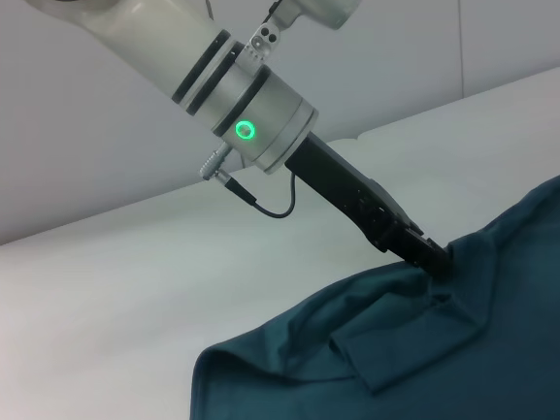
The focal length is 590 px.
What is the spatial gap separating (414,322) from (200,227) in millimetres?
320

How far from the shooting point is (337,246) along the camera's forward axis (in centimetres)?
58.3

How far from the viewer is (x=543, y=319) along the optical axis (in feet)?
1.368

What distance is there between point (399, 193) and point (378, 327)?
26.2 centimetres

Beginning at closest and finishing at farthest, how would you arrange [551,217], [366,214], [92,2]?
[92,2] < [366,214] < [551,217]

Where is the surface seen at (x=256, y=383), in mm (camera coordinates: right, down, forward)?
(-16, 122, 414)

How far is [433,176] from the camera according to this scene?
694 mm

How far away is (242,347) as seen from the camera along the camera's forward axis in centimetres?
42.4

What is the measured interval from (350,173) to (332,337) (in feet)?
0.403

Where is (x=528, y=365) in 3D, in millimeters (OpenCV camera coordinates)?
(160, 100, 380)

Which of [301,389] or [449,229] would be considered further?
[449,229]

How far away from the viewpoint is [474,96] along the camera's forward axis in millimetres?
939

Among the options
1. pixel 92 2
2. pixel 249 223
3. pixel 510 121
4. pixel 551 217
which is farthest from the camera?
pixel 510 121

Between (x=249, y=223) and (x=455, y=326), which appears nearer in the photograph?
(x=455, y=326)

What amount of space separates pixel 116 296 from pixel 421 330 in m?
0.300

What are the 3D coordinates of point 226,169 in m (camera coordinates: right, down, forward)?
(-0.077, -0.059, 0.843)

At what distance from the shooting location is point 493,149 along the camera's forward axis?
0.731 metres

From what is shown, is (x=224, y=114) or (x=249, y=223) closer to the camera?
(x=224, y=114)

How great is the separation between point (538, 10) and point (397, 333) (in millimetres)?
698

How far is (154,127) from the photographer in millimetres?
776

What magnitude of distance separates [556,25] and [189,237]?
68.8 centimetres

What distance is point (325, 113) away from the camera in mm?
860

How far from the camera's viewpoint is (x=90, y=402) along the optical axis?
1.442 ft
